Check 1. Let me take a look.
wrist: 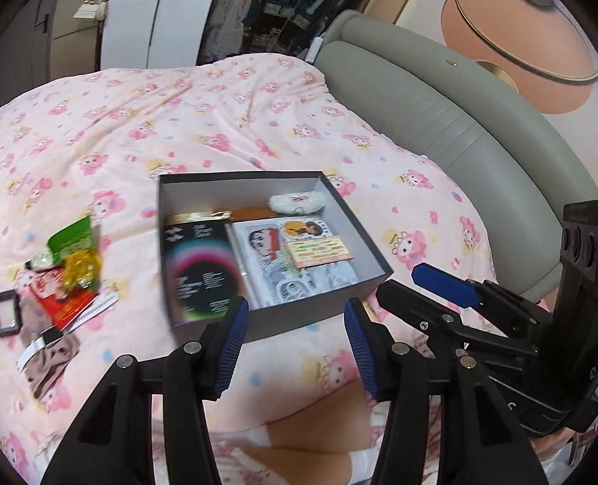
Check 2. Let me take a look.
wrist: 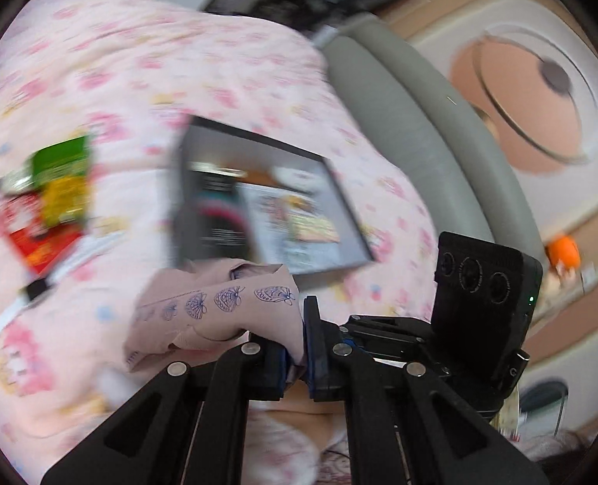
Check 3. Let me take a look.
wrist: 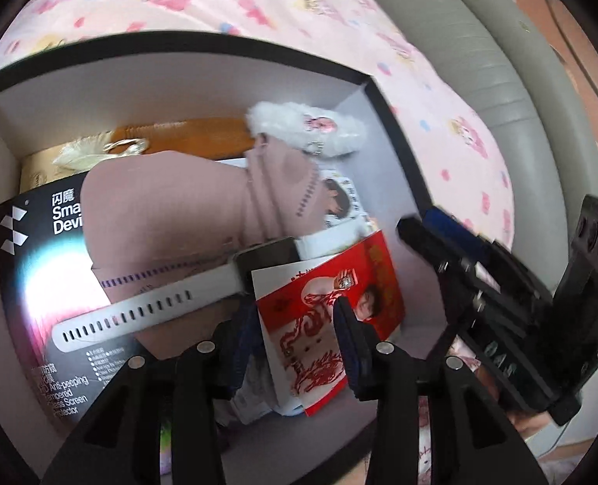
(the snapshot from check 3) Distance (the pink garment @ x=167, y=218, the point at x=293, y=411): 13.6 centimeters.
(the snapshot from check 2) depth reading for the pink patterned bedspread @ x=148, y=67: 34.0 centimeters.
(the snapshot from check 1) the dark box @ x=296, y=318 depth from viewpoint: 29.7 centimeters.
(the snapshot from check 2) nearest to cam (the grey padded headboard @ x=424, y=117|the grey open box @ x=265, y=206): The grey open box.
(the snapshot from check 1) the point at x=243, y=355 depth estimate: 28.2 centimeters.
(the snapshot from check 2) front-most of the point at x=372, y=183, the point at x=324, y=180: The point at x=324, y=180.
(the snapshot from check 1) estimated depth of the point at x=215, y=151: 51.3 centimeters.
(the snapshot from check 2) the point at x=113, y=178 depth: 24.8 centimeters.
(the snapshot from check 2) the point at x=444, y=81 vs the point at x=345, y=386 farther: The point at x=444, y=81.
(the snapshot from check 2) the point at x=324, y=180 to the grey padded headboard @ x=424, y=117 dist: 71.3 centimeters.
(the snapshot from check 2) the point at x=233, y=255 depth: 29.9 centimeters.
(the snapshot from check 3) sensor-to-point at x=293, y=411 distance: 12.1 centimeters.
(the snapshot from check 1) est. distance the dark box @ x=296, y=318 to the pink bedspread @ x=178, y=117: 63.5 centimeters.
